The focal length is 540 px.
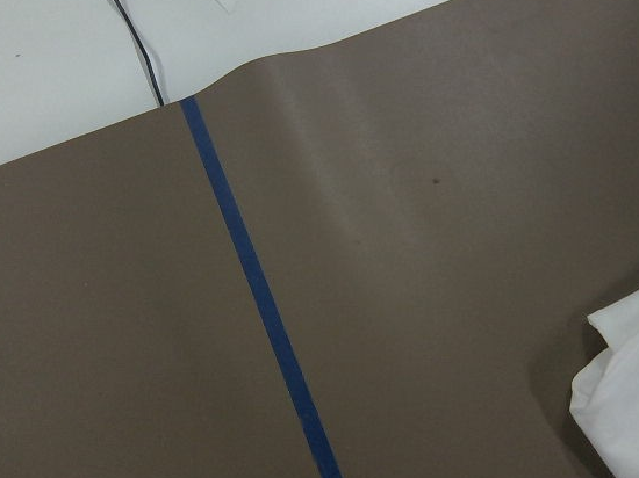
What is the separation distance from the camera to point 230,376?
0.29m

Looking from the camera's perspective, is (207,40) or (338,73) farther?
(207,40)

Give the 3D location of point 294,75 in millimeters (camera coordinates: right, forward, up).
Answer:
(-16, 352, 106)

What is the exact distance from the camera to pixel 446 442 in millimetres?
276

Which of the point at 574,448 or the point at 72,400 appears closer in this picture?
the point at 574,448

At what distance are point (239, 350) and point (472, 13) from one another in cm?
26.7

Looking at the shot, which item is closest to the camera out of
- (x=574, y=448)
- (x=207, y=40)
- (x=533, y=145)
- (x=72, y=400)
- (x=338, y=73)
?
(x=574, y=448)

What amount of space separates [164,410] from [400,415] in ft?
0.41

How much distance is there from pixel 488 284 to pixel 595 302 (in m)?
0.06

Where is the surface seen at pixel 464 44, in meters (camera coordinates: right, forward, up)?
(0.095, 0.354, 0.128)

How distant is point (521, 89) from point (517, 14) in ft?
0.19

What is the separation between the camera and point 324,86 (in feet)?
1.15

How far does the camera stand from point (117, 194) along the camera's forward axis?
13.12 inches

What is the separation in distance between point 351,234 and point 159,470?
0.533ft

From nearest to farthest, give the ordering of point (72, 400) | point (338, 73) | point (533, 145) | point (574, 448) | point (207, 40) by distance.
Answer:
point (574, 448)
point (72, 400)
point (533, 145)
point (338, 73)
point (207, 40)

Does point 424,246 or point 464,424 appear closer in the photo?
point 464,424

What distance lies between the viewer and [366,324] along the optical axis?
298mm

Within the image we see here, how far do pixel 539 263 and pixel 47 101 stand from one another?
0.42 m

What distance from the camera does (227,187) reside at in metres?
0.33

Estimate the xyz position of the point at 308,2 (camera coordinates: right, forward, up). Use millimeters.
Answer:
(-10, 499, 217)

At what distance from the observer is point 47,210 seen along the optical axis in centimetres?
33.3

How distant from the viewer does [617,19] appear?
13.94 inches

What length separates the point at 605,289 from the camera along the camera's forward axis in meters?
0.30
